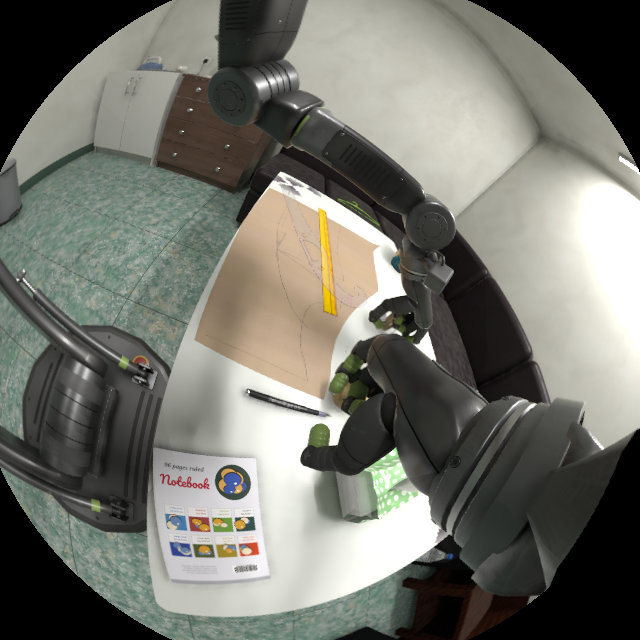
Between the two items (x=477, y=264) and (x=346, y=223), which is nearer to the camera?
(x=346, y=223)

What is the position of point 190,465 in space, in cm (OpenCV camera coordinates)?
(-14.6, 16.4, 16.9)

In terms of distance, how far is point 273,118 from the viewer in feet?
0.549

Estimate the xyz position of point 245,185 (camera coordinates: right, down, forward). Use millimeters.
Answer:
(-648, -1170, 1514)

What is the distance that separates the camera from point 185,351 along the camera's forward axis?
0.244 metres

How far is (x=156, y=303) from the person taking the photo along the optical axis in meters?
0.681

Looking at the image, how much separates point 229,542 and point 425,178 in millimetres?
2379

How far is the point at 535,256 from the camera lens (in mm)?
960

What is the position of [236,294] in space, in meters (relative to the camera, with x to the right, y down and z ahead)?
(-0.141, -0.043, 0.338)

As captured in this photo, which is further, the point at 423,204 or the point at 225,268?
the point at 225,268

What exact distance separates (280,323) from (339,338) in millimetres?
129

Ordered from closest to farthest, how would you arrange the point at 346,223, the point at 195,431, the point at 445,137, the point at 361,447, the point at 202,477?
the point at 361,447, the point at 202,477, the point at 195,431, the point at 346,223, the point at 445,137

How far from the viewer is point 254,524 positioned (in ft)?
0.531

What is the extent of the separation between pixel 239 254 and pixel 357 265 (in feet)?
1.238

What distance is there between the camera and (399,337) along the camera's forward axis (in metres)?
0.127

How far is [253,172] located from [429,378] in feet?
6.912

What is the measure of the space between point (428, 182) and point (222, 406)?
2.253 meters

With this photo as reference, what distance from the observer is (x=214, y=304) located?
305 millimetres

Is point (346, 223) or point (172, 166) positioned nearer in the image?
point (346, 223)

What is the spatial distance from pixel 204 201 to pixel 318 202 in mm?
913

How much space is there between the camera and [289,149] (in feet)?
4.073

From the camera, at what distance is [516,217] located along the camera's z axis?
1.128 metres

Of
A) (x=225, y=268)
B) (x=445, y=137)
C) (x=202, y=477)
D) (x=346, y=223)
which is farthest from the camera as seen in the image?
(x=445, y=137)
